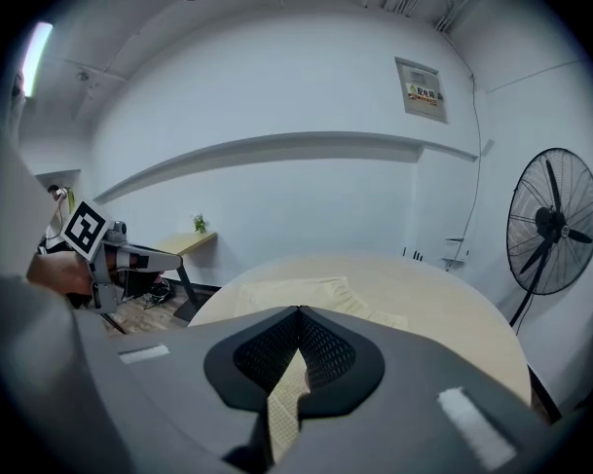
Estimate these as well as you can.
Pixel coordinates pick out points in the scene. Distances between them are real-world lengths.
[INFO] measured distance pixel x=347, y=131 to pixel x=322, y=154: 10 inches
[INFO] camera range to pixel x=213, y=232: 52 inches
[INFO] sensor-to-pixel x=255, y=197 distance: 46 inches
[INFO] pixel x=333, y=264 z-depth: 25 inches
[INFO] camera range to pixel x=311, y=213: 45 inches
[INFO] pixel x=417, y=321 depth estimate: 11 inches
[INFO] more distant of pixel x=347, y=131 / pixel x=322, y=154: pixel x=322, y=154
